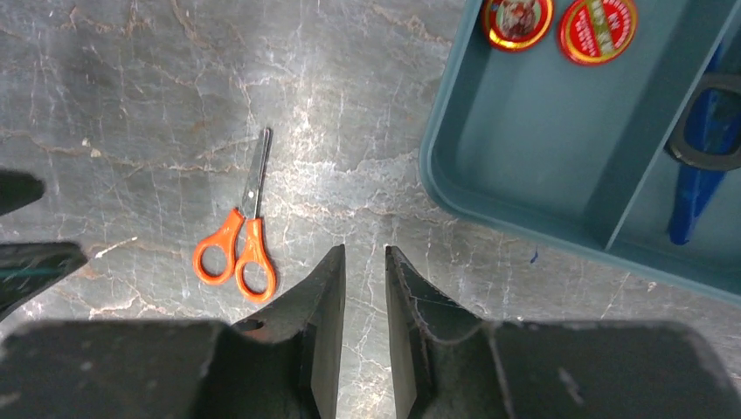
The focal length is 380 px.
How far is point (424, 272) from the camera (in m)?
0.18
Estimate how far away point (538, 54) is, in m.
0.15
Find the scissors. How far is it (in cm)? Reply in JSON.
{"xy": [222, 240], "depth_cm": 19.7}
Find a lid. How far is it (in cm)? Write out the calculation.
Position in the image: (600, 21)
Edges: (560, 32), (634, 32)
Apparent size = 634 - 560 = 74 px
Physical size: about 2.5 cm
Depth = focal length * physical size / apparent size = 380 * 2.5 / 74 = 12.8 cm
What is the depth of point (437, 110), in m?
0.14
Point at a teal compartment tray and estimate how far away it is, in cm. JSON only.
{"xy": [546, 165], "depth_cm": 15.9}
